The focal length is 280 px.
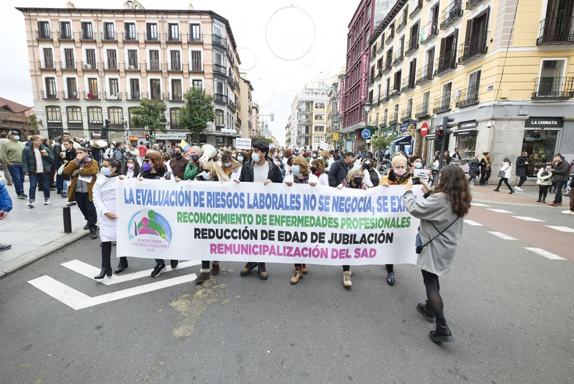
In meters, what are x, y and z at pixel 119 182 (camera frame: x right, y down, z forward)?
(-2.37, -0.14, 3.99)

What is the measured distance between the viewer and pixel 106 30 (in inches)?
1405

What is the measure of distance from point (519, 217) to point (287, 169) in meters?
7.20

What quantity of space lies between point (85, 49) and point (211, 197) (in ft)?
145

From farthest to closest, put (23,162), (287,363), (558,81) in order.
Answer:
(558,81)
(23,162)
(287,363)

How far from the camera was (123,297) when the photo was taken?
142 inches

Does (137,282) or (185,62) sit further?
(185,62)

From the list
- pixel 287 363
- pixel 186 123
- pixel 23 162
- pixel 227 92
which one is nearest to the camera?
pixel 287 363

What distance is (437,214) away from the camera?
2.74 metres

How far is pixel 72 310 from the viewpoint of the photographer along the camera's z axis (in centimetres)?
331

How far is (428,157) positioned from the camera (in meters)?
21.8

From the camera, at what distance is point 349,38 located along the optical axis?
49438mm

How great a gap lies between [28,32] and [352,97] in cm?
4471

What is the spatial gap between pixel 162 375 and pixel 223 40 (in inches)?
1707

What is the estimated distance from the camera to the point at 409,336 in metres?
2.91

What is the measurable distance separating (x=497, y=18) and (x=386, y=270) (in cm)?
1758

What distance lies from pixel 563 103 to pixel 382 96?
63.1ft

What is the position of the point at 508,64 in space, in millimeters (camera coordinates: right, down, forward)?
(11596, -6714, 14781)

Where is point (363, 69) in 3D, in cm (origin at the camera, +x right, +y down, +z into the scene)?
(1036, -1661, 3822)

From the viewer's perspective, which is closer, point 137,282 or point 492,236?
point 137,282

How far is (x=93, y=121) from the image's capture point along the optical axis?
36.6m

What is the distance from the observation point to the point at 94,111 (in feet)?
120

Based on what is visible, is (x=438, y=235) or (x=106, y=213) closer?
(x=438, y=235)
